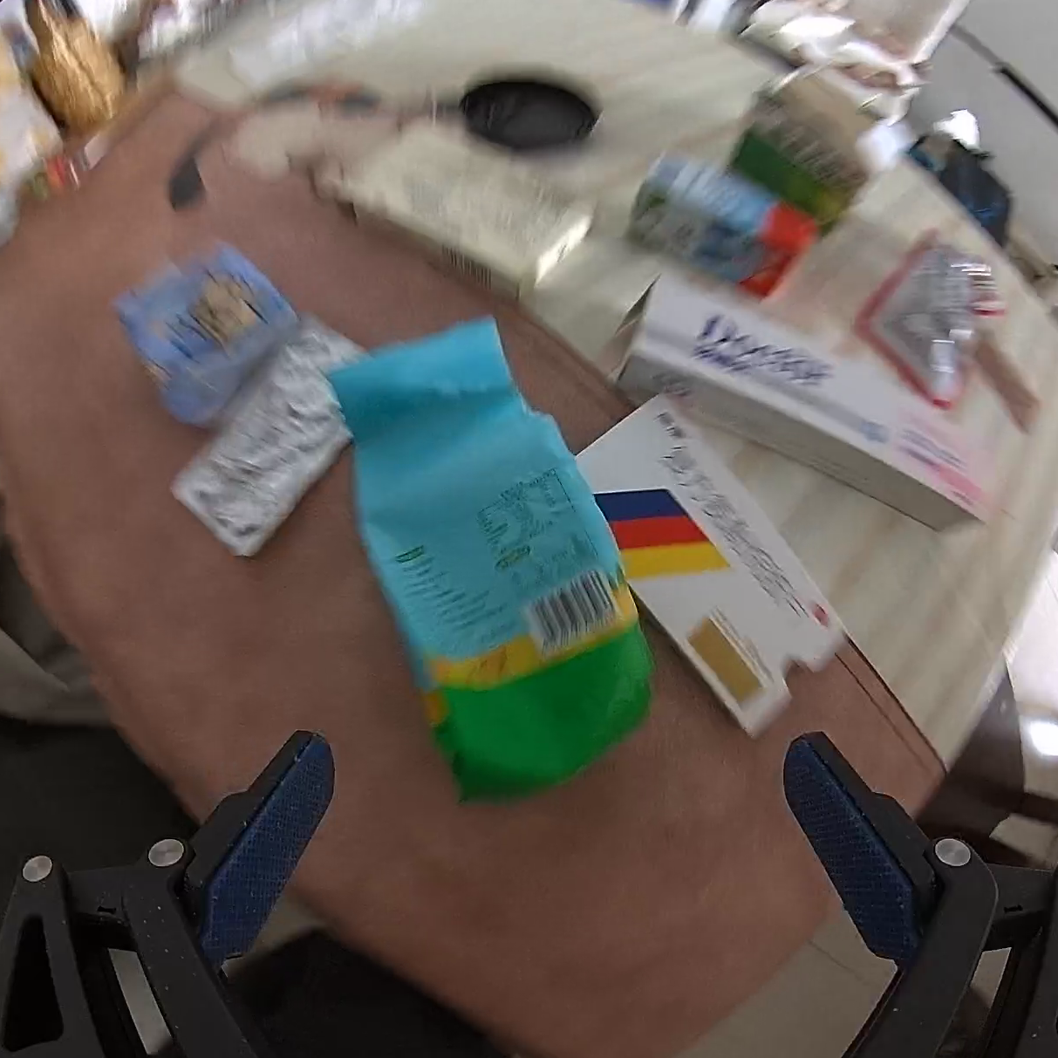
### If this photo were printed as a transparency, would the striped flag appear on the left or right when viewed face-up?
right

### Would nudging the camera rightward bring the striped flag closer to the middle of the view?
yes

### Which side of the crumpled silver foil tray at (267, 444) would you tap to send it toward the middle of the picture, left or right?
left

